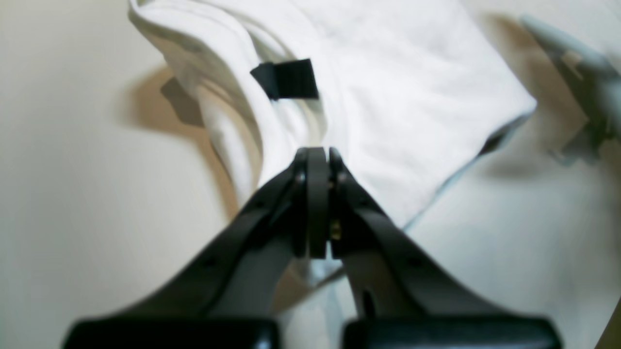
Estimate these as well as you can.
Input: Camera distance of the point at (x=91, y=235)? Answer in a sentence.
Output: From the lens, the point at (x=91, y=235) is about 175 mm away.
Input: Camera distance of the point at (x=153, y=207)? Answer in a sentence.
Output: From the lens, the point at (x=153, y=207) is about 179 mm away.
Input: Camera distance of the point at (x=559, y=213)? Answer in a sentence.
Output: From the lens, the point at (x=559, y=213) is about 174 mm away.
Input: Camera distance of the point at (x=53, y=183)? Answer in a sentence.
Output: From the lens, the point at (x=53, y=183) is about 185 mm away.
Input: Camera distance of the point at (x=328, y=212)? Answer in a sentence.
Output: From the lens, the point at (x=328, y=212) is about 99 mm away.
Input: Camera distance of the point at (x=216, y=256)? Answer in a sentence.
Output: From the lens, the point at (x=216, y=256) is about 65 mm away.
